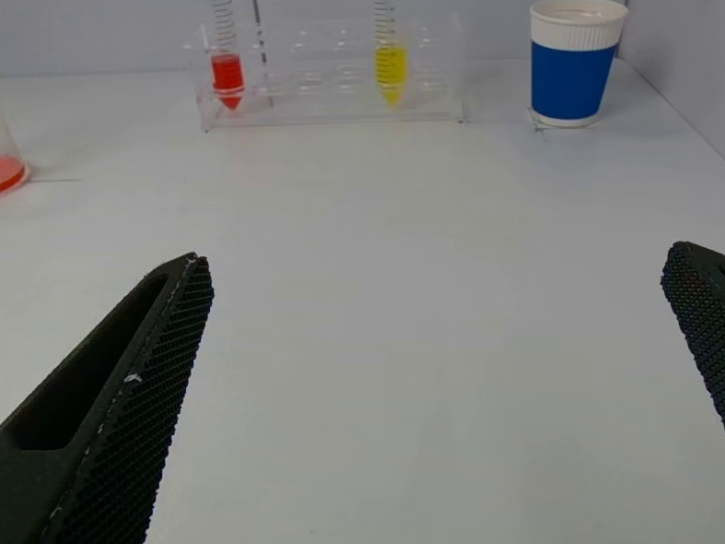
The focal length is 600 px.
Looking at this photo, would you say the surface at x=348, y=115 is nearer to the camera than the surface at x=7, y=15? yes
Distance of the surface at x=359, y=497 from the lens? about 24.1cm
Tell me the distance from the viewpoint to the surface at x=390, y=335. about 31.9cm
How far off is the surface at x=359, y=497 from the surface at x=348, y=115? about 39.5cm
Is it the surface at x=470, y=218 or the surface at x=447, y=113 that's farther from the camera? the surface at x=447, y=113
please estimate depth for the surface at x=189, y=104 about 61.1cm
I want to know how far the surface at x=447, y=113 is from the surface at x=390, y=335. about 29.8cm
